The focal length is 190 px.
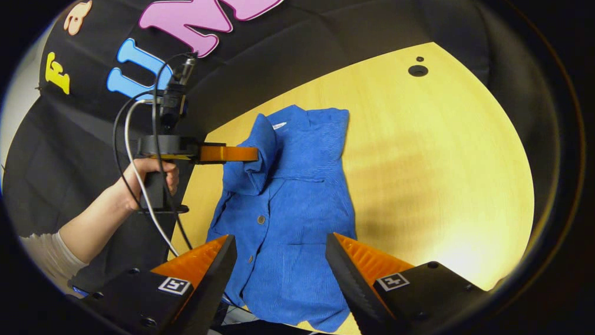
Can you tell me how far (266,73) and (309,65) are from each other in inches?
5.75

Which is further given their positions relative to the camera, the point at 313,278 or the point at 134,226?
the point at 134,226

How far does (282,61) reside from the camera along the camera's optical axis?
1.621 feet

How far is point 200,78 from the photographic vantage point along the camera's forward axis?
528 millimetres

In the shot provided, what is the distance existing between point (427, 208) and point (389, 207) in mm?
67

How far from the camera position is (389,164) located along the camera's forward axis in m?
0.315

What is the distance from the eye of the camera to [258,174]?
0.411m

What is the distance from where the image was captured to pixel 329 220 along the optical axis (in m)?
0.321

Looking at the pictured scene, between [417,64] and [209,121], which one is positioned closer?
[417,64]

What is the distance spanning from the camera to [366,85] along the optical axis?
1.440ft

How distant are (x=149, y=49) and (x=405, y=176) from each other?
789 millimetres

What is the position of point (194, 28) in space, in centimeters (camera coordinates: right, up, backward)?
(-26.8, 43.4, -31.9)

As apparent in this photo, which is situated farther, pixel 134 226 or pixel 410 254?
pixel 134 226

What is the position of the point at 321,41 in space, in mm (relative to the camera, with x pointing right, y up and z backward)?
(82, 394, -414)

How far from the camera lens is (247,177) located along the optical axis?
47.7 cm

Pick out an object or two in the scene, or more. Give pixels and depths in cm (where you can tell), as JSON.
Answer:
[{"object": "yellow bench", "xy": [443, 179]}, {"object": "blue jacket", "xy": [288, 219], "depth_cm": 37.1}]

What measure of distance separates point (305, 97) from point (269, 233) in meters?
0.463

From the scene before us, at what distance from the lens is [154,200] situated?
8.05 inches
